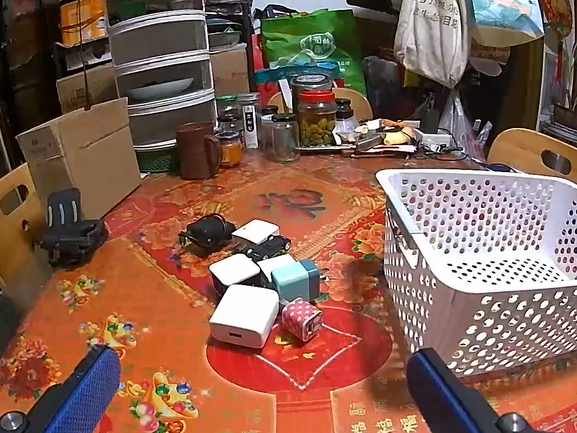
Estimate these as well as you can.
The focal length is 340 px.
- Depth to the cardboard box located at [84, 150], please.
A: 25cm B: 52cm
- B
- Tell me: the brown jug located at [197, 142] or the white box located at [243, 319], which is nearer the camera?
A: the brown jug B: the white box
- B
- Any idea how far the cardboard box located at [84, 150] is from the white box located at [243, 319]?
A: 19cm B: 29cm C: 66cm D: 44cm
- D
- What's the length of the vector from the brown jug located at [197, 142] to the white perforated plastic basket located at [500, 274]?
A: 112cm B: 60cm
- B
